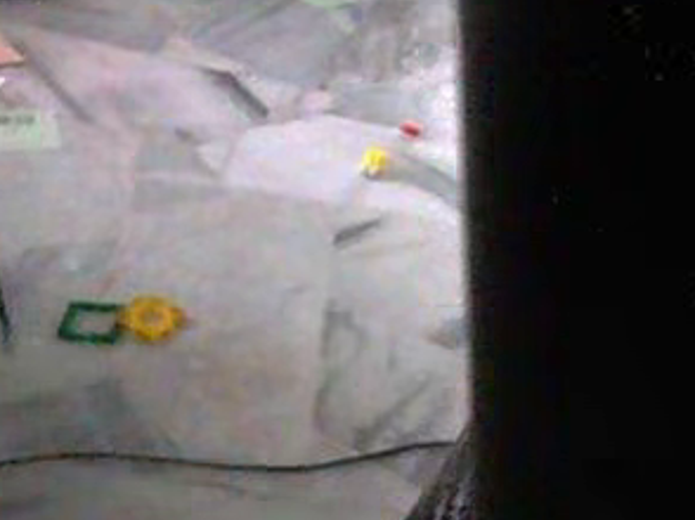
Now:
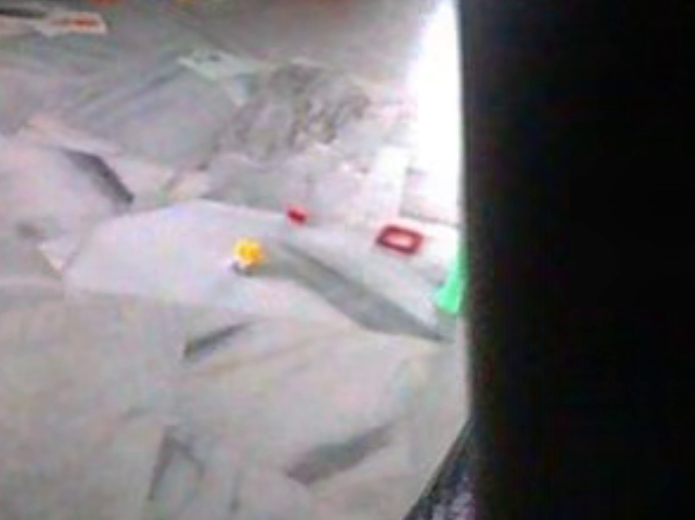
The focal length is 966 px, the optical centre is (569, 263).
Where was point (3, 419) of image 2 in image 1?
[194, 288]
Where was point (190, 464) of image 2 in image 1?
[351, 330]
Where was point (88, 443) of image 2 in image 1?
[266, 310]
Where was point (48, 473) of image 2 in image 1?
[238, 332]
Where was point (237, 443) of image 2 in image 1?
[388, 315]
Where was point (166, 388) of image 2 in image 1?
[322, 269]
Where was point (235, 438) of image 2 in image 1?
[385, 311]
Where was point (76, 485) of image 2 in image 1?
[262, 342]
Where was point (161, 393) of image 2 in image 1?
[319, 273]
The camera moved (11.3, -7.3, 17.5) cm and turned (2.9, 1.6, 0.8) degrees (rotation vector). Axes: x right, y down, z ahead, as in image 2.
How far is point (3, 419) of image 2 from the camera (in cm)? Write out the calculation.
Match in image 1: (194, 288)
Lens distortion: small
Without the rotation = (194, 288) rotated by (-2.9, -1.6, -0.8) degrees = (162, 343)
Parallax in x = 162 - 3 = 159 px
Pixels from centre = 162 - 569 = -407 px
Depth = (focal length * move right - pixels from centre * move ahead) / parallax = (966 * 11.3 - (-407) * 17.5) / 159 = (10915.8 - (-7122.5)) / 159 = 18038.3 / 159 = 113.4 cm
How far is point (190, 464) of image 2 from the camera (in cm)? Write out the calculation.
Match in image 1: (351, 330)
Lens distortion: small
Without the rotation = (351, 330) rotated by (-2.9, -1.6, -0.8) degrees = (323, 383)
Parallax in x = 323 - 190 = 133 px
Pixels from centre = 323 - 569 = -246 px
Depth = (focal length * move right - pixels from centre * move ahead) / parallax = (966 * 11.3 - (-246) * 17.5) / 133 = (10915.8 - (-4305)) / 133 = 15220.8 / 133 = 114.4 cm
